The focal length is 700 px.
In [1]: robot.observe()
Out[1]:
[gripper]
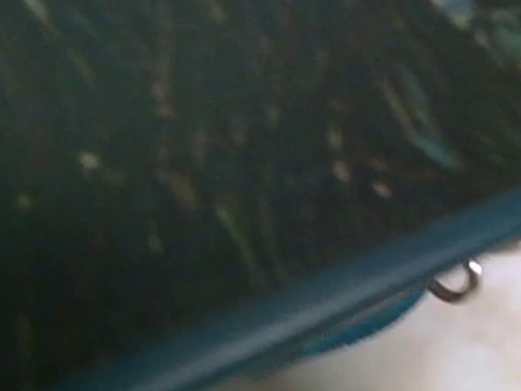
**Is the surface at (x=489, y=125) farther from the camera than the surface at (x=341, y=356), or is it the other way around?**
The surface at (x=341, y=356)

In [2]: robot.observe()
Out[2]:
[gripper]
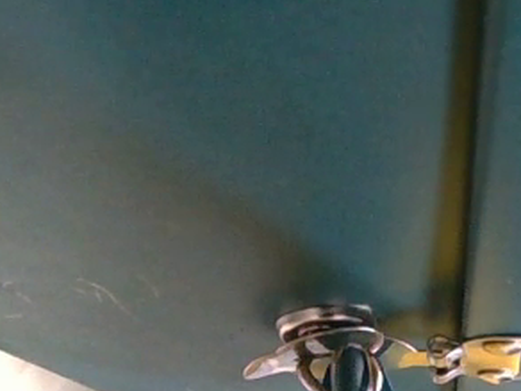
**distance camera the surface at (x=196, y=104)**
~5.2 cm

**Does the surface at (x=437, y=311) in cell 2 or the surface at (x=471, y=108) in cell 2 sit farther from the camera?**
The surface at (x=437, y=311) in cell 2

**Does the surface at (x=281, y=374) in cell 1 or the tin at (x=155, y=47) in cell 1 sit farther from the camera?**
The surface at (x=281, y=374) in cell 1

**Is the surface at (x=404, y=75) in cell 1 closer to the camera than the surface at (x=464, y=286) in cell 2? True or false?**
True

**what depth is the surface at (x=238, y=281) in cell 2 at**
~8.0 cm

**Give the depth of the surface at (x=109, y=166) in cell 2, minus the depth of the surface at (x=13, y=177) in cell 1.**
2.8 cm

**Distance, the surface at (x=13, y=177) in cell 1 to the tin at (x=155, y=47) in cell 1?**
~0.9 cm

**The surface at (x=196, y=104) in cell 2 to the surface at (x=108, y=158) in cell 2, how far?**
~1.1 cm

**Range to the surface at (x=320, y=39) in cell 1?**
~4.1 cm

